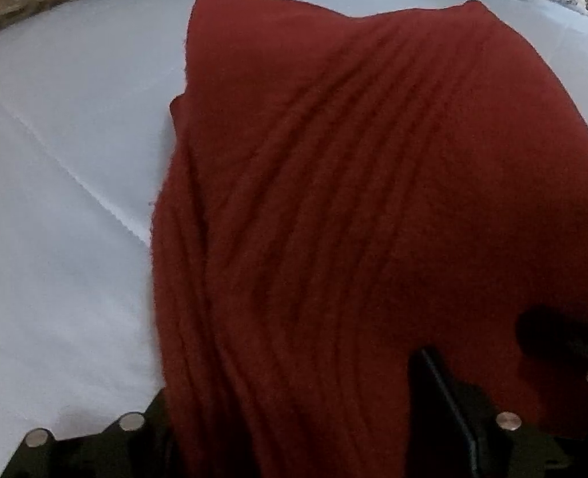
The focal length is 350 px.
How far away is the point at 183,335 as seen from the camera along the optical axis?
3.29 inches

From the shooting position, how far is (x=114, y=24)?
1.026 ft

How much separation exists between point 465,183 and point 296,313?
7.6 centimetres

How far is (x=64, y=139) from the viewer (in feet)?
0.68

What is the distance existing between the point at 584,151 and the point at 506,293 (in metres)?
0.09

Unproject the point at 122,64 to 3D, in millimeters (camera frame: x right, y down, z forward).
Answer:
(-153, -154, 257)

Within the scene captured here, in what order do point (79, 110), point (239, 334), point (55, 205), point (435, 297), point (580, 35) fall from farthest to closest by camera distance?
point (580, 35)
point (79, 110)
point (55, 205)
point (435, 297)
point (239, 334)

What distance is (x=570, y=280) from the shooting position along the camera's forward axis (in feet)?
0.36

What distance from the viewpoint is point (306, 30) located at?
0.434 feet

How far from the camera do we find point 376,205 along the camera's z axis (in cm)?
10.0

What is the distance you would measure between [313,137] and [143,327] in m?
0.11

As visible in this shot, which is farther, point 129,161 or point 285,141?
point 129,161

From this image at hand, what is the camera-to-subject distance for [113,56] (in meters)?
0.27

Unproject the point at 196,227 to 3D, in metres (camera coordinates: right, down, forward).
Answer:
(-0.027, -0.003, 0.096)

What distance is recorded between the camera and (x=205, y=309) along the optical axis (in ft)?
0.28

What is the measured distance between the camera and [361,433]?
0.255 ft

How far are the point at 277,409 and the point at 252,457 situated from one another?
0.045ft

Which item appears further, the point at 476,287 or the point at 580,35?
the point at 580,35

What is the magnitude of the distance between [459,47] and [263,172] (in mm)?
128

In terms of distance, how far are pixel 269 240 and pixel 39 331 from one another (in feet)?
0.44

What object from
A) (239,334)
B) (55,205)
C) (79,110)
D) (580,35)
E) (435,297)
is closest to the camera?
(239,334)

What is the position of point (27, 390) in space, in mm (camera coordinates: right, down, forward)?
(-128, 68, 120)

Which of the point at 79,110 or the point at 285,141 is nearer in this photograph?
the point at 285,141
